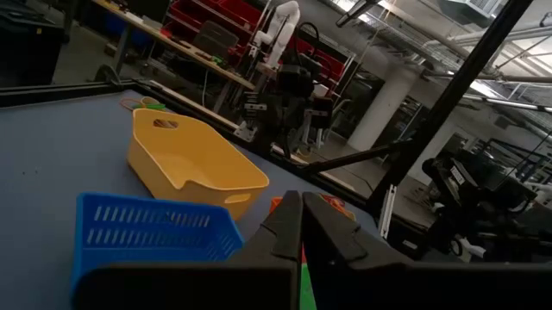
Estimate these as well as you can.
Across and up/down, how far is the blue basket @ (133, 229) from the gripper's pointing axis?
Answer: left: 6.4 in and down: 4.5 in
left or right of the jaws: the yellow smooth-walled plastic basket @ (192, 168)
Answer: left
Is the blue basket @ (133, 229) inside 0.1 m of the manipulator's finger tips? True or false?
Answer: false
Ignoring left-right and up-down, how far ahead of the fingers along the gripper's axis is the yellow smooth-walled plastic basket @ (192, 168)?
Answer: 14.6 in
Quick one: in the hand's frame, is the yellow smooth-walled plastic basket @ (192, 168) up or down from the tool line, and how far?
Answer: down: 5.3 in
